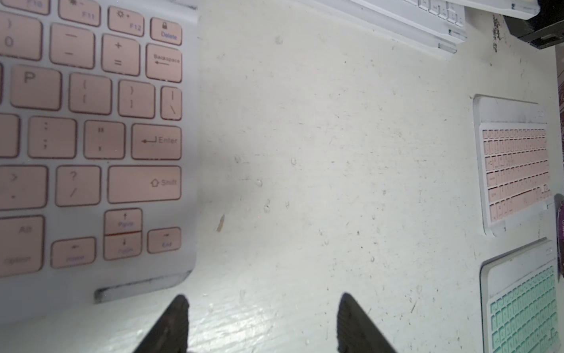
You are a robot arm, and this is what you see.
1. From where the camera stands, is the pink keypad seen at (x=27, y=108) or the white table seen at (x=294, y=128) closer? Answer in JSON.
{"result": "pink keypad"}
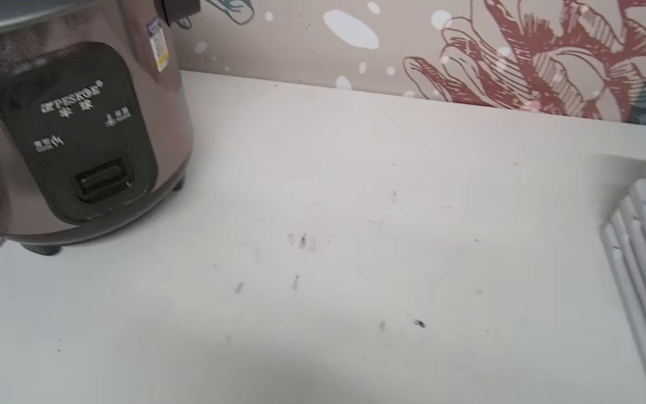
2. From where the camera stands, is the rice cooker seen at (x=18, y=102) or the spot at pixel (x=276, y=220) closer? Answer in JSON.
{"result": "rice cooker seen at (x=18, y=102)"}
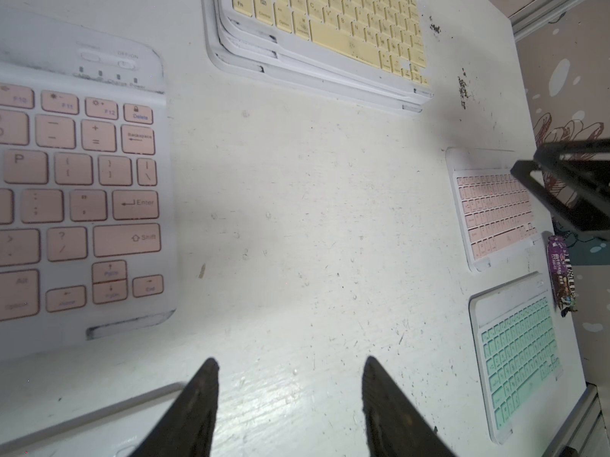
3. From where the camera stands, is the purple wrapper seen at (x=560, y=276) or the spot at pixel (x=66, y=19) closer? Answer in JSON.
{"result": "spot at pixel (x=66, y=19)"}
